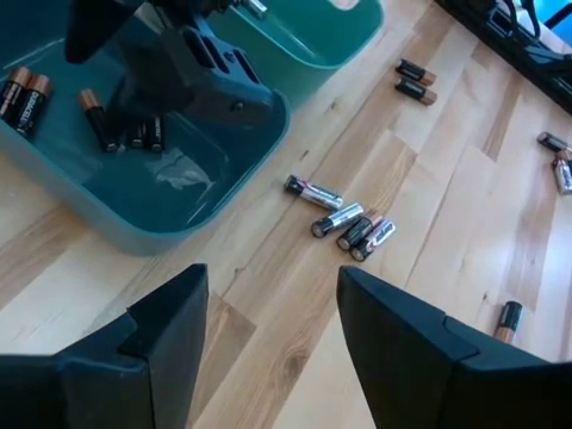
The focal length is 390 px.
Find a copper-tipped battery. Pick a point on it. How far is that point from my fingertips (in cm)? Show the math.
Where the fingertips would meet: at (276, 286), depth ≈ 11.0 cm
Copper-tipped battery: at (408, 69), depth ≈ 44.6 cm
Ahead = object depth − fingertip depth = 44.6 − 11.0 = 33.6 cm
Right of the fingertips ≈ 18.5 cm
Down from the fingertips ≈ -19.3 cm
Distance = √(ahead² + right² + down²) = √(33.6² + 18.5² + (-19.3)²) = 42.9 cm
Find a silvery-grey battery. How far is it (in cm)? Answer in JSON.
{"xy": [344, 216], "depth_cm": 31.9}
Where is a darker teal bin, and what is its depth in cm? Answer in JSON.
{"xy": [148, 196], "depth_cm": 27.6}
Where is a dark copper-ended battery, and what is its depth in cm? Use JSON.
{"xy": [39, 85], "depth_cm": 27.0}
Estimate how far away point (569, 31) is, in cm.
195.4
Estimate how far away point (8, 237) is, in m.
0.237
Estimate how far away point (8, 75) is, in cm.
27.0
